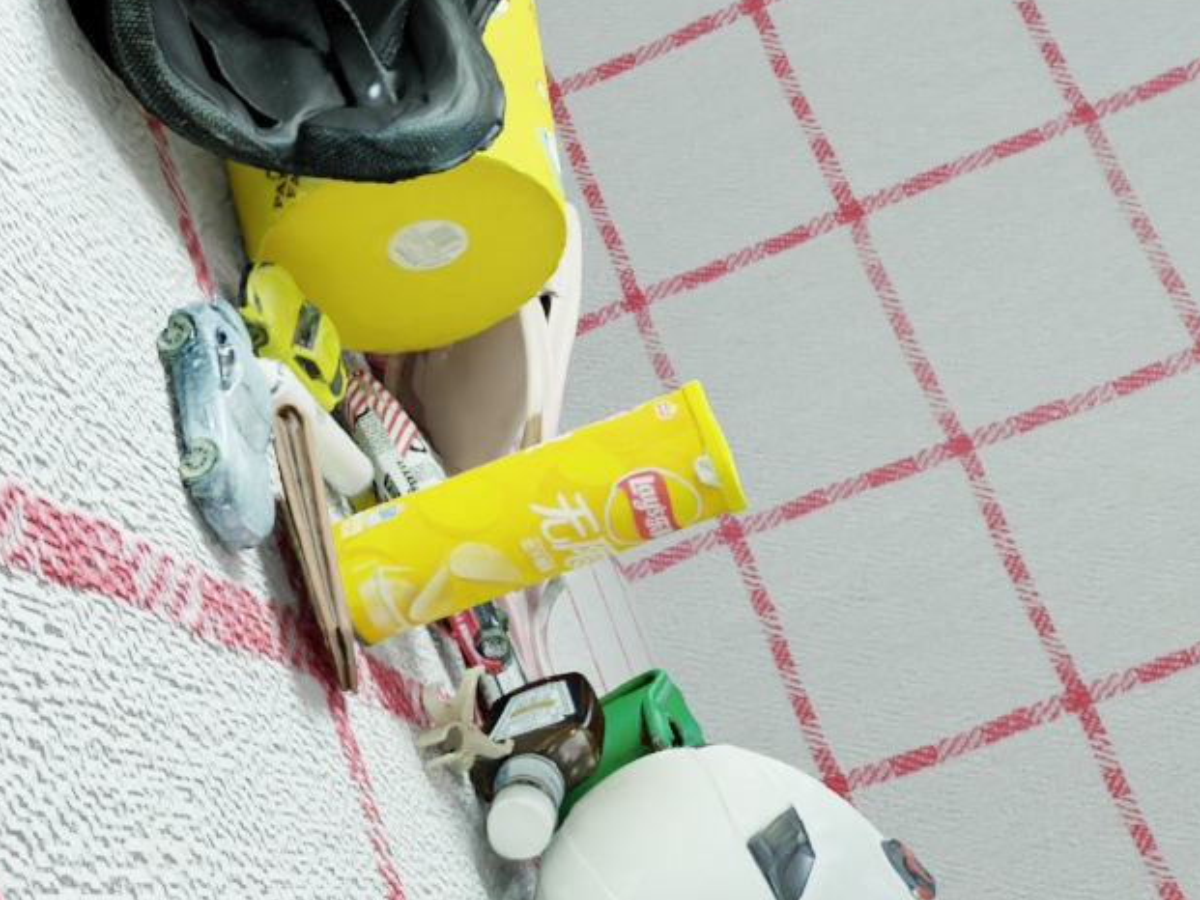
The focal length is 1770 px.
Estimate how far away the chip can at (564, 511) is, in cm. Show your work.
Edge pixels: (342, 582), (727, 441)
Real span across the view ≈ 21.3 cm
Span in pixels = √((727 - 342)² + (582 - 441)²) = 410 px
Distance from the camera = focal length · real span / span in pixels = 1770 · 21.3 / 410 = 92.0 cm
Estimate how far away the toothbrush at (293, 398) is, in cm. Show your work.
Edge pixels: (196, 315), (353, 497)
Real span across the view ≈ 12.4 cm
Span in pixels = √((353 - 196)² + (497 - 315)²) = 240 px
Distance from the camera = focal length · real span / span in pixels = 1770 · 12.4 / 240 = 91.5 cm
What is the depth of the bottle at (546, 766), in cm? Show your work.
Edge pixels: (588, 680), (488, 842)
Real span across the view ≈ 11.3 cm
Span in pixels = √((588 - 488)² + (842 - 680)²) = 190 px
Distance from the camera = focal length · real span / span in pixels = 1770 · 11.3 / 190 = 105.3 cm
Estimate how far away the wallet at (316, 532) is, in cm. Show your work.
Edge pixels: (287, 404), (342, 691)
Real span across the view ≈ 13.6 cm
Span in pixels = √((342 - 287)² + (691 - 404)²) = 292 px
Distance from the camera = focal length · real span / span in pixels = 1770 · 13.6 / 292 = 82.4 cm
